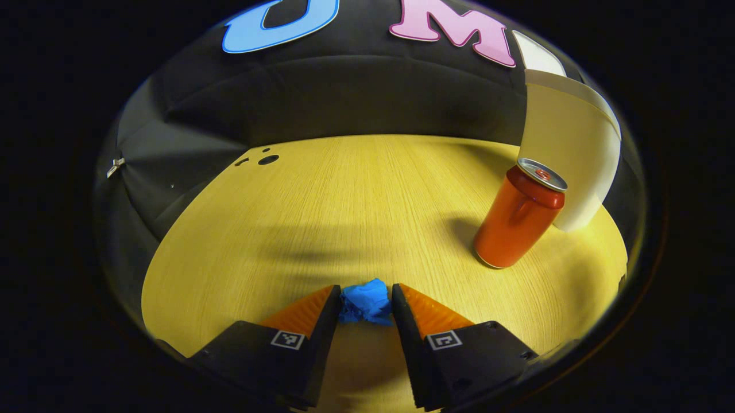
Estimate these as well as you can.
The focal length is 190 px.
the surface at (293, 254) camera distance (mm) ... 179
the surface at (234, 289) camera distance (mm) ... 137
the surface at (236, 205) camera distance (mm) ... 243
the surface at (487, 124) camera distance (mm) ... 374
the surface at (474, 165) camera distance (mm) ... 339
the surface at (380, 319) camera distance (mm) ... 118
